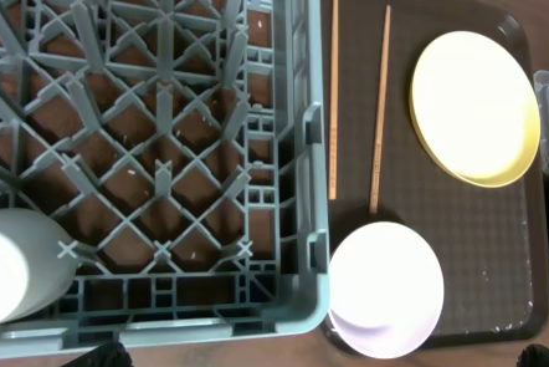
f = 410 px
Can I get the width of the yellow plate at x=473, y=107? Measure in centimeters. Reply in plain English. Somewhere near 18.3 centimeters.
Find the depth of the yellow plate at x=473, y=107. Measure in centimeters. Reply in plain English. 47.8 centimeters, roughly.
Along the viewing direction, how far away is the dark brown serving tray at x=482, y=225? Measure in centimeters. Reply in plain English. Its depth is about 46.5 centimeters.
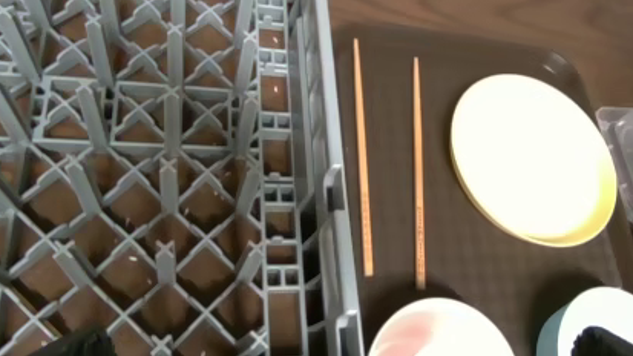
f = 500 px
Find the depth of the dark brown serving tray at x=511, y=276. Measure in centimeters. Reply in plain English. 44.6 centimeters, roughly.
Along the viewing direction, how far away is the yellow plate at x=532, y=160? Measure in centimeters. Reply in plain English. Its depth is about 50.3 centimeters.
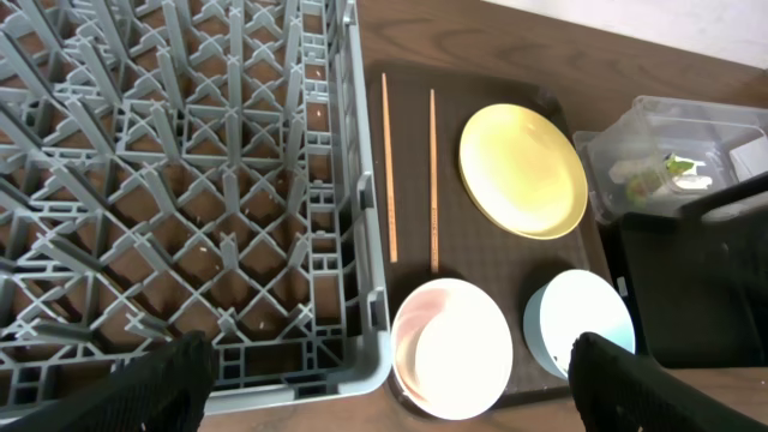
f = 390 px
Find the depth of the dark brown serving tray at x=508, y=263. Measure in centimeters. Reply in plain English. 44.9 centimeters, roughly.
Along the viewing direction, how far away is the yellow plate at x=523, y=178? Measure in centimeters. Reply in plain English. Its depth is about 49.7 centimeters.
